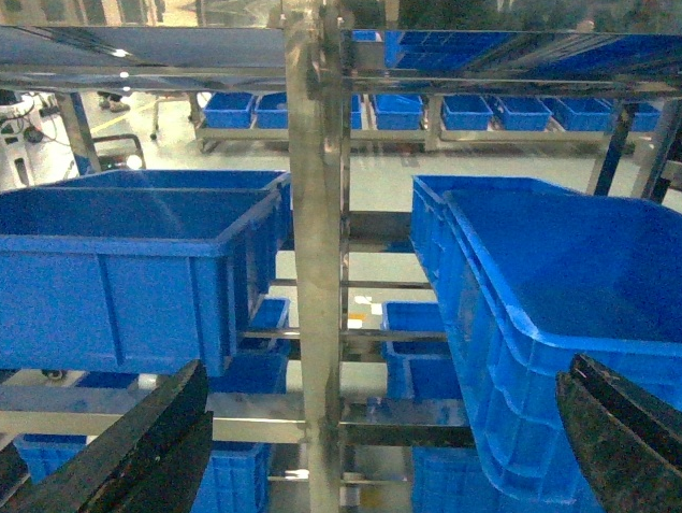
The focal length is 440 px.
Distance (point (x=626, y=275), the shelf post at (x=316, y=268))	0.588 m
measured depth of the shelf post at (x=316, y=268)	0.368 m
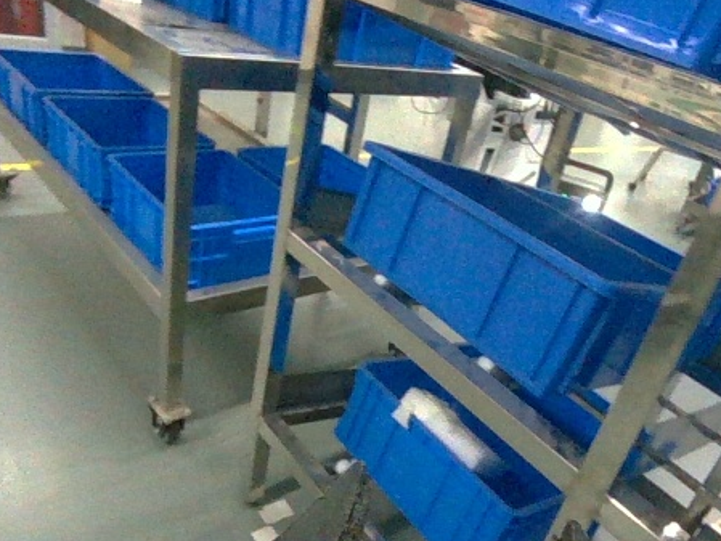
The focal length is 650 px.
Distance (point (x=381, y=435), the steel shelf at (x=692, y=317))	0.694 m
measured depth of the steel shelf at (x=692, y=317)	0.580 m
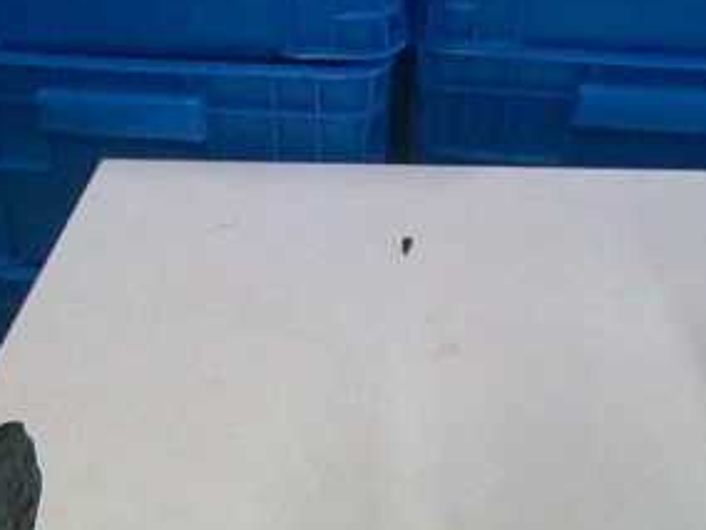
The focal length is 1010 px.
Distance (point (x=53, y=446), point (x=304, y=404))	0.103 m
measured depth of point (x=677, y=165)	0.634 m
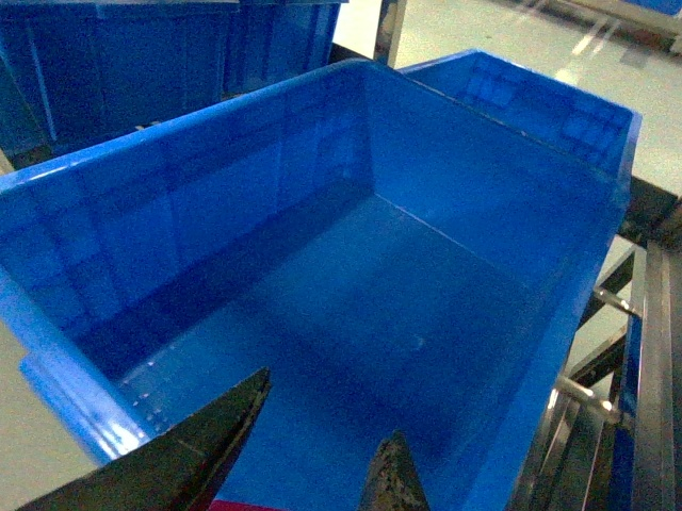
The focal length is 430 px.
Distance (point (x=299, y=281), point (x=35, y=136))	0.358 m
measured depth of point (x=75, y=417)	0.173 m
